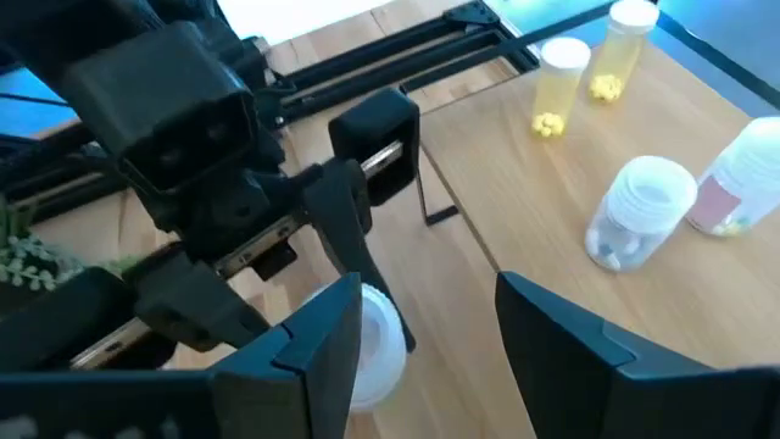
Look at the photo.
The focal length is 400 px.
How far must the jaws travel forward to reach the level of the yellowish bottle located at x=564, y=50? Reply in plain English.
The remaining forward travel before the fingers are even with the yellowish bottle located at x=564, y=50 is 0.145 m.
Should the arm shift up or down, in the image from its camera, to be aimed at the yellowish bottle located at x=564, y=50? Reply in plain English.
In my own camera frame, to point at the yellowish bottle located at x=564, y=50 I have to go up.
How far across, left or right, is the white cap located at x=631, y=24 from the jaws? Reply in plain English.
The lateral offset of the white cap located at x=631, y=24 from the gripper fingertips is 0.126 m right.
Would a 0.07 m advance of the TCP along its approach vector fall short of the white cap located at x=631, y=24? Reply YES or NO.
YES
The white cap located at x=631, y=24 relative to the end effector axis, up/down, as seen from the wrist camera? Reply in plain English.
The up/down offset of the white cap located at x=631, y=24 from the tool axis, in the gripper's own frame, is 0.082 m up.
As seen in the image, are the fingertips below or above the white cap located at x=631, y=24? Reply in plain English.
The fingertips appear below the white cap located at x=631, y=24 in the image.
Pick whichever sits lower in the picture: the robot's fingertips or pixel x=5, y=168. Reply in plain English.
The robot's fingertips are lower in the picture.
